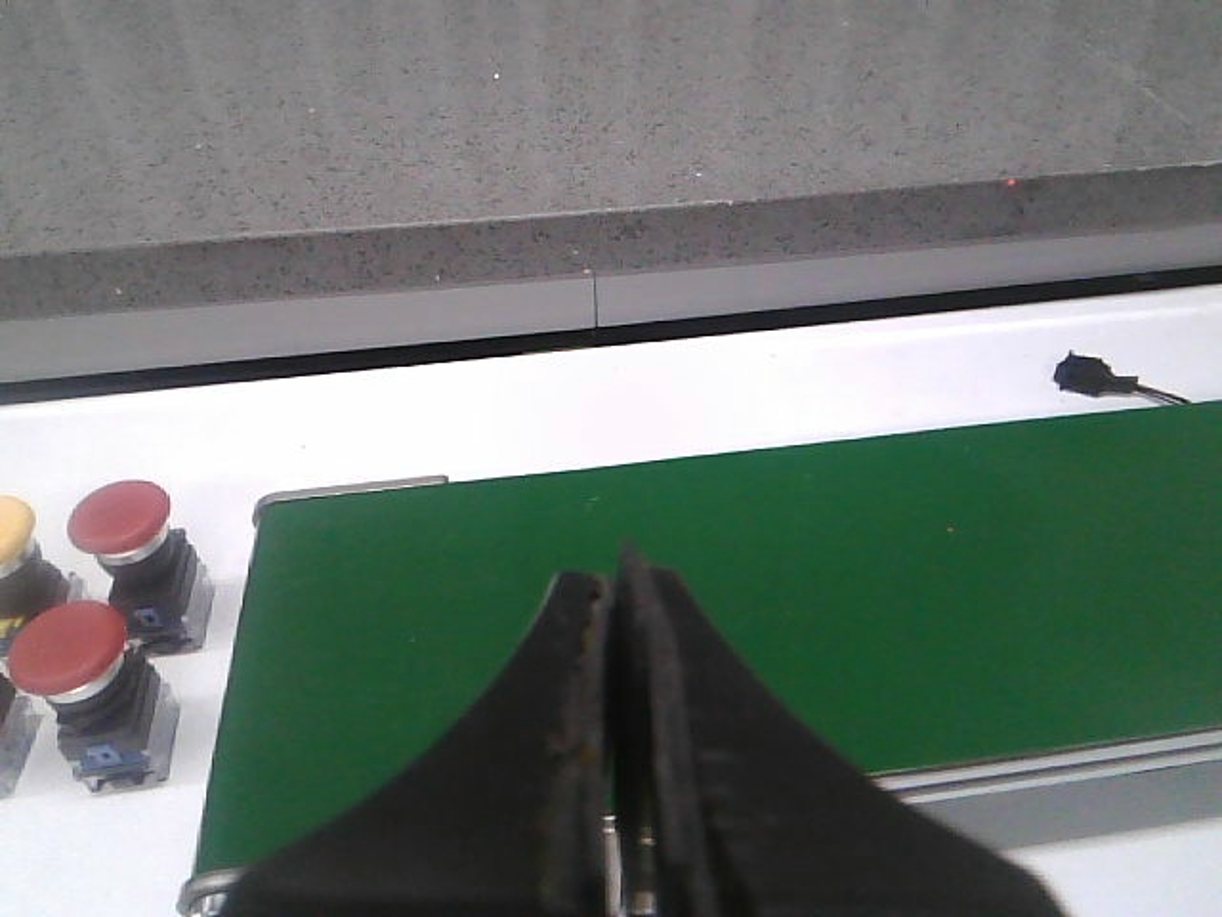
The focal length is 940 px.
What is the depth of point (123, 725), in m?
0.352
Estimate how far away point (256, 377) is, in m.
0.555
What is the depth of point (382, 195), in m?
0.522
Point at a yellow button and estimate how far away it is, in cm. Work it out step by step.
Position in the image: (14, 511)
Endpoints: (17, 499), (17, 558)
Size in the image = 558 − 499 = 59 px
Real size ≈ 2.5 cm
Distance = focal length × real size ÷ size in the image = 940 × 2.5 ÷ 59 = 39.8 cm
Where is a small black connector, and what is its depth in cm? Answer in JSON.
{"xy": [1079, 373], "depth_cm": 53.9}
